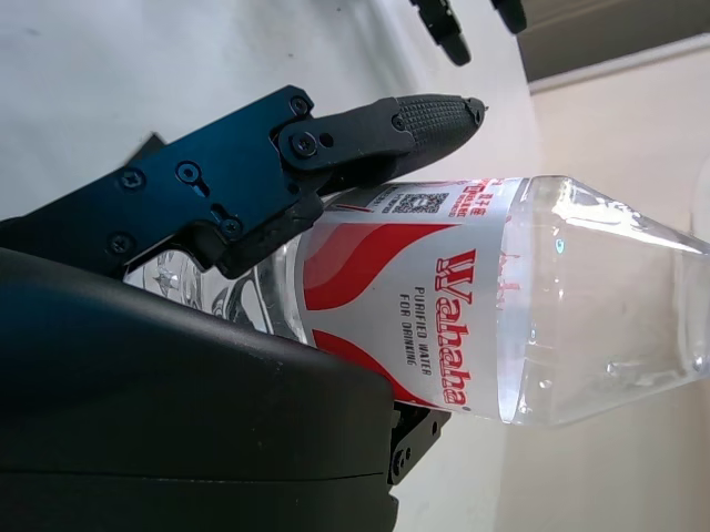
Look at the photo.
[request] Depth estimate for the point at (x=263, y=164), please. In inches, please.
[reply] 3.3
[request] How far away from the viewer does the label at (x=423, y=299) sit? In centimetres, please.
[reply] 8.9
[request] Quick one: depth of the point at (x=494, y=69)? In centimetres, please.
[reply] 64.3
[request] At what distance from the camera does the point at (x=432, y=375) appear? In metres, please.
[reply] 0.093
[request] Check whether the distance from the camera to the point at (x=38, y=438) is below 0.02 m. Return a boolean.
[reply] False
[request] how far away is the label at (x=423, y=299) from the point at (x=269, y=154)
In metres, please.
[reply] 0.042
